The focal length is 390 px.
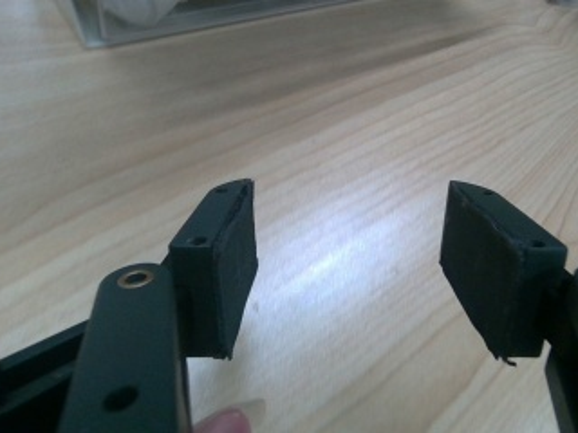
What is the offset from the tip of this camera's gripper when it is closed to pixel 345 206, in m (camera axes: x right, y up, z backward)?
(0.010, 0.000, -0.059)

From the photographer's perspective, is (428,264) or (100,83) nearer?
(428,264)

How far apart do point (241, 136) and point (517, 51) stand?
0.215 meters

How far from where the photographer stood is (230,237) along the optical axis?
0.083 metres

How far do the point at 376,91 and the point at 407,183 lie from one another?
2.54 inches

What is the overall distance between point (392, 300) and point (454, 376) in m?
0.033

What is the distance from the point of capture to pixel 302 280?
144mm

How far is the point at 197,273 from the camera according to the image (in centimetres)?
7.9

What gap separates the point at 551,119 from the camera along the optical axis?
8.74 inches

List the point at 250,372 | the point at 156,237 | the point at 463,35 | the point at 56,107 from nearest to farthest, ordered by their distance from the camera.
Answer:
the point at 250,372 < the point at 156,237 < the point at 56,107 < the point at 463,35

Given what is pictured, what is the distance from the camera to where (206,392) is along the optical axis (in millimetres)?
120

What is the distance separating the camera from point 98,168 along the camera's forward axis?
0.161 meters

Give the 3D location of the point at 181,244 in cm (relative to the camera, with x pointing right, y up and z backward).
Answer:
(-2.1, -0.5, -7.8)

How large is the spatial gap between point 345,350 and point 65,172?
12.5 centimetres

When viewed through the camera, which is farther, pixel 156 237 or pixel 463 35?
pixel 463 35

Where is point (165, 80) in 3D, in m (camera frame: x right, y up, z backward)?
(-0.059, 0.066, -0.195)

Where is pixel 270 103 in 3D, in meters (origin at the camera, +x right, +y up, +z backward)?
(-0.009, 0.056, -0.195)

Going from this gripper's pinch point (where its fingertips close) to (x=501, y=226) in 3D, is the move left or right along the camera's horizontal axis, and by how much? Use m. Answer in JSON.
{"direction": "right", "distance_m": 0.030}

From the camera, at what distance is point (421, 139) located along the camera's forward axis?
0.196 meters

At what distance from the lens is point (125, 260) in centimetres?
14.1

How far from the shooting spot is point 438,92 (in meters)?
0.220

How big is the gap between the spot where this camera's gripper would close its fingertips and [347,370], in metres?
0.060

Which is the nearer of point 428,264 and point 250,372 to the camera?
point 250,372

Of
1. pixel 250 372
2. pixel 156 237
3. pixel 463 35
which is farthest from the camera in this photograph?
pixel 463 35

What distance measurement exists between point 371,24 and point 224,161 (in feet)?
0.501

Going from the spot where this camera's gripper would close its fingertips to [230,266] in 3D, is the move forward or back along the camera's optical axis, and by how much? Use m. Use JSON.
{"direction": "back", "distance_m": 0.022}

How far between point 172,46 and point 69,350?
0.587ft
